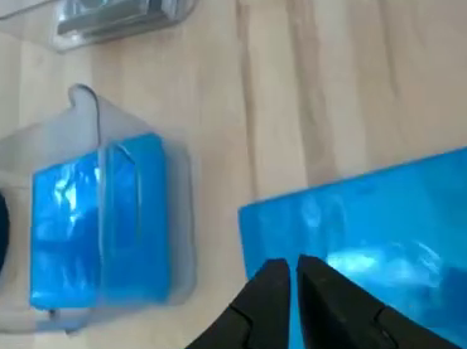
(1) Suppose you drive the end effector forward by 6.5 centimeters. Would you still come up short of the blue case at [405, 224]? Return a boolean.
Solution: True
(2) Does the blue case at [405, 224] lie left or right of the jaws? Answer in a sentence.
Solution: The side of the gripper that the blue case at [405, 224] is on is the right.
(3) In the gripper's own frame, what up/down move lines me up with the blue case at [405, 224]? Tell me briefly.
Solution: Move 4.7 centimeters down.
